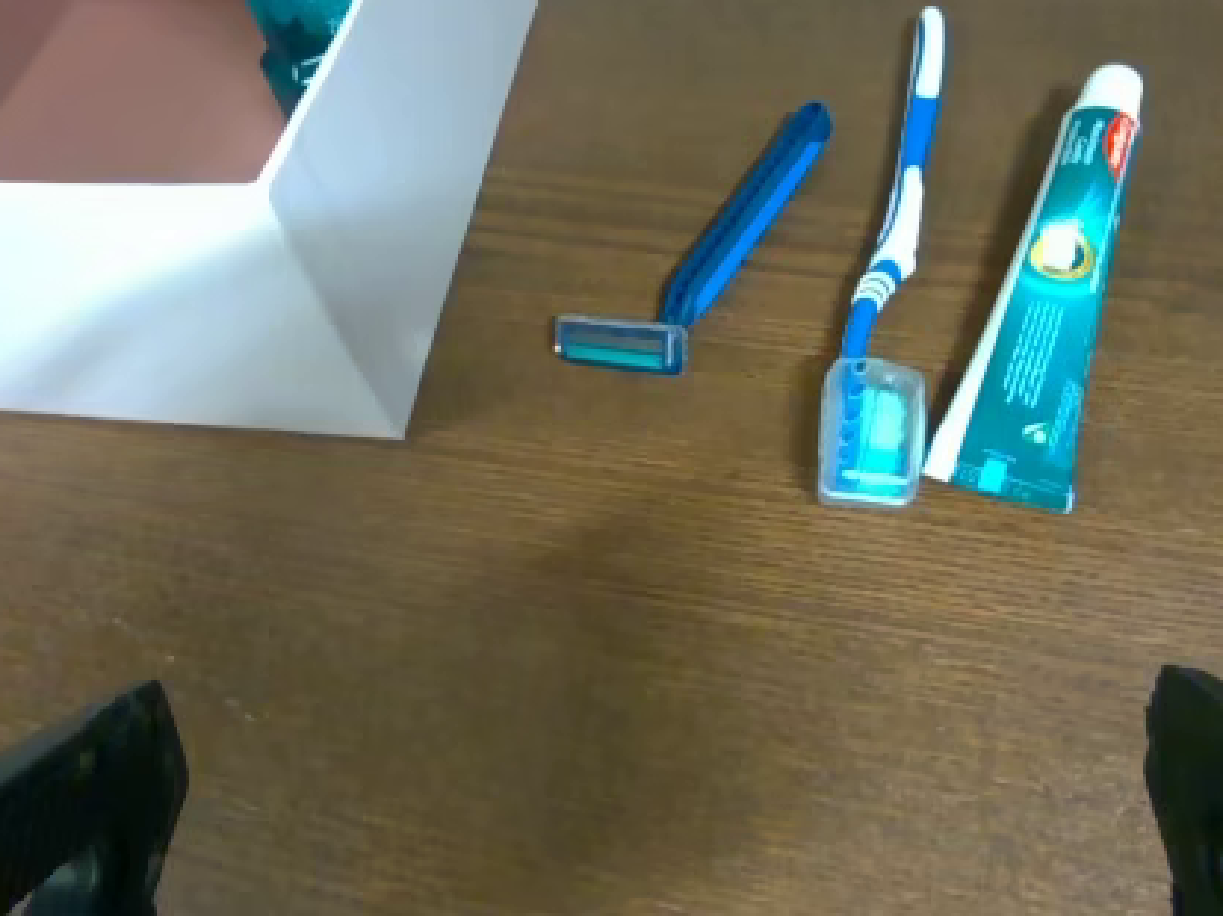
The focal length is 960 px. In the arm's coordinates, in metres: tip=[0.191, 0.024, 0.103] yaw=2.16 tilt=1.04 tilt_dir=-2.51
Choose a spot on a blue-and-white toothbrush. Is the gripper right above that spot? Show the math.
Blue-and-white toothbrush: at (872, 412)
Where the gripper would land: (680, 888)
Error right in the image: about 0.050 m
Error up in the image: about 0.101 m
Image right, in the arm's axes = (cos(yaw), sin(yaw)) = (cos(2.16), sin(2.16)) = (-0.556, 0.831)
Image up, in the arm's axes = (-sin(yaw), cos(yaw)) = (-0.831, -0.556)
Move = error right * image right + error up * image up = 0.050 * (-0.556, 0.831) + 0.101 * (-0.831, -0.556) = (-0.112, -0.015) m
New position = tip + move = (0.191, 0.024) + (-0.112, -0.015) = (0.079, 0.009) m
Length of the move = sqrt((-0.112)^2 + (-0.015)^2) = 0.113 m
Lined up (within 0.02 m)? 0.113 >= 0.02, so no
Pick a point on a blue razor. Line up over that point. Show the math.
Blue razor: at (598, 341)
Where the gripper would land: (680, 888)
Error right in the image: about -0.020 m
Error up in the image: about 0.132 m
Image right, in the arm's axes = (cos(yaw), sin(yaw)) = (cos(2.16), sin(2.16)) = (-0.556, 0.831)
Image up, in the arm's axes = (-sin(yaw), cos(yaw)) = (-0.831, -0.556)
Move = error right * image right + error up * image up = -0.020 * (-0.556, 0.831) + 0.132 * (-0.831, -0.556) = (-0.099, -0.090) m
New position = tip + move = (0.191, 0.024) + (-0.099, -0.090) = (0.092, -0.066) m
Length of the move = sqrt((-0.099)^2 + (-0.090)^2) = 0.134 m
Lined up before moving (within 0.02 m)? 0.134 >= 0.02, so no
